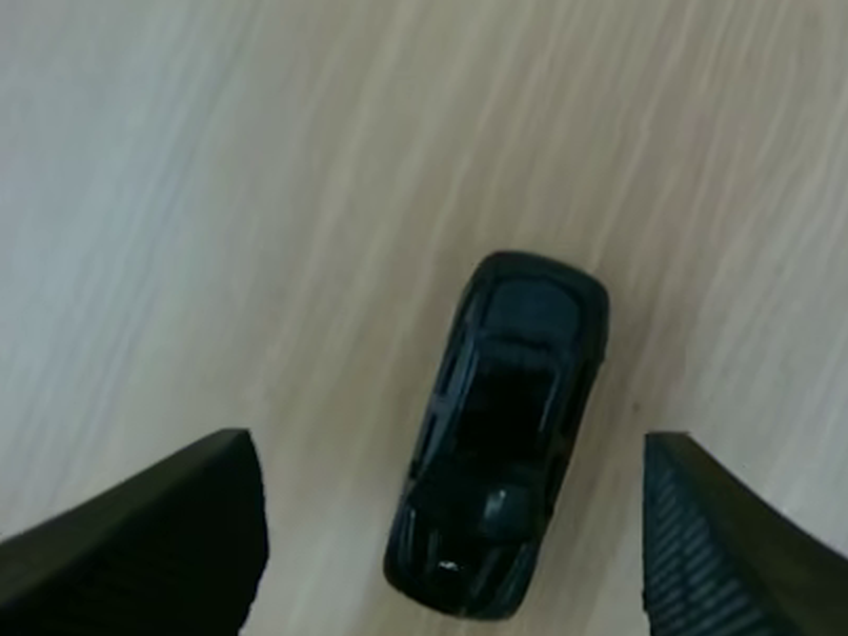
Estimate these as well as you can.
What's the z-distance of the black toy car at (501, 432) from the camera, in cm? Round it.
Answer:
roughly 14 centimetres
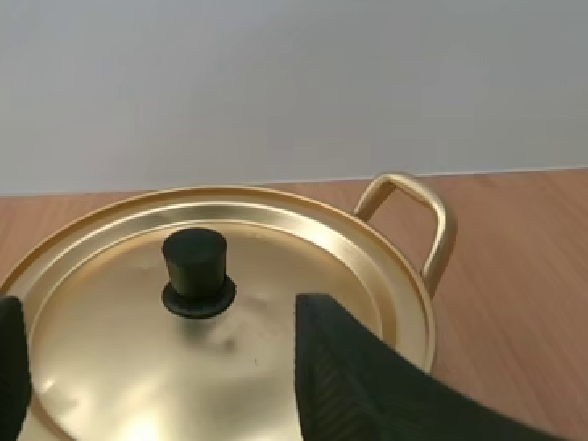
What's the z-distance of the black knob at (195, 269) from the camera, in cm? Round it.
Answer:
roughly 22 centimetres
